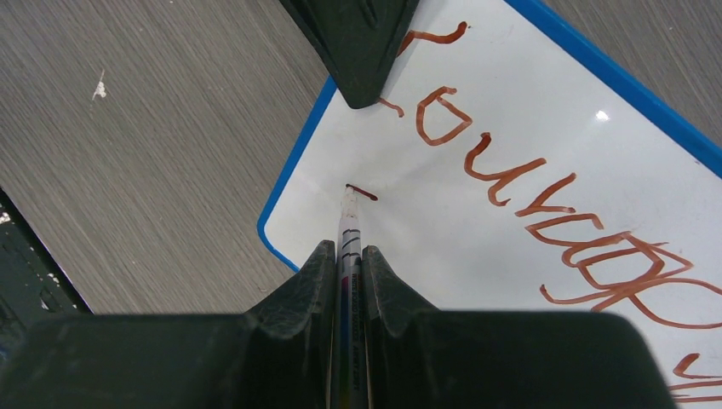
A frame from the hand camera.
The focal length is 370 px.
Please tell me the depth of the spot at pixel (65, 88) as seen from the camera. Measure in centimeters. No need to be exact. Use a full sentence. Answer: The distance from the camera to the spot at pixel (65, 88) is 27 centimeters.
At which pixel can you see a marker, and how far away, in centimeters? Answer: (349, 230), 15 centimeters
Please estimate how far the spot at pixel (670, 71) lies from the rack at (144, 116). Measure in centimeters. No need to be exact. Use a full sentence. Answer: I don't see the rack anywhere in the frame.
